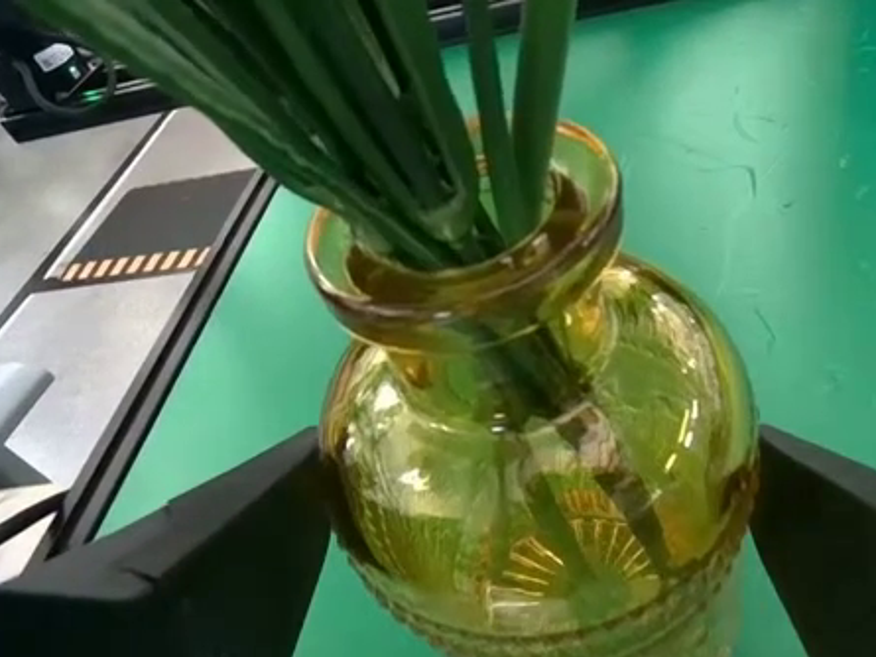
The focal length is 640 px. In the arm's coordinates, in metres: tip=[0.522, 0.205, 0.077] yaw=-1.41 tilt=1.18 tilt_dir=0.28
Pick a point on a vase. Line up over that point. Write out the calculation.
Vase: at (540, 425)
Spot straight below the gripper: (602, 647)
Gap right in the image ≈ 0.006 m (measured in the arm's xy plane; from this camera angle, the point appears left of the landing spot)
Gap up in the image ≈ -0.014 m (measured in the arm's xy plane; from this camera angle, the point appears above the landing spot)
Image right, in the arm's axes = (cos(yaw), sin(yaw)) = (cos(-1.41), sin(-1.41)) = (0.160, -0.987)
Image up, in the arm's axes = (-sin(yaw), cos(yaw)) = (0.987, 0.160)
Move = gap right × image right + gap up × image up = 0.006 × (0.160, -0.987) + (-0.014) × (0.987, 0.160) = (-0.013, -0.008) m
New position = tip + move = (0.522, 0.205) + (-0.013, -0.008) = (0.509, 0.197) m
Distance to move = √((-0.013)² + (-0.008)²) = 0.015 m
Already lined up (within 0.02 m)? 0.015 < 0.02, so yes
